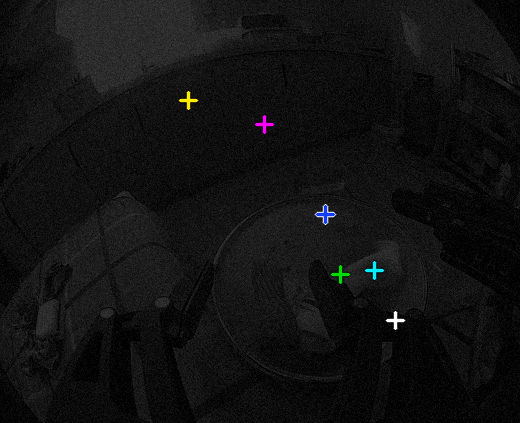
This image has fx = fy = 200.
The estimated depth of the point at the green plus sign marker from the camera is 239 mm.
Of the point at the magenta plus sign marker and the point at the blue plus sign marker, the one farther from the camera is the point at the magenta plus sign marker.
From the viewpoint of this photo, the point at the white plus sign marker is 64 mm away.
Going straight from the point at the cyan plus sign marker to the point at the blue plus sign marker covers 99 mm.
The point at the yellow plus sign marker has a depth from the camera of 849 mm.
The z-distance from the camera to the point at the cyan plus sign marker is 204 mm.
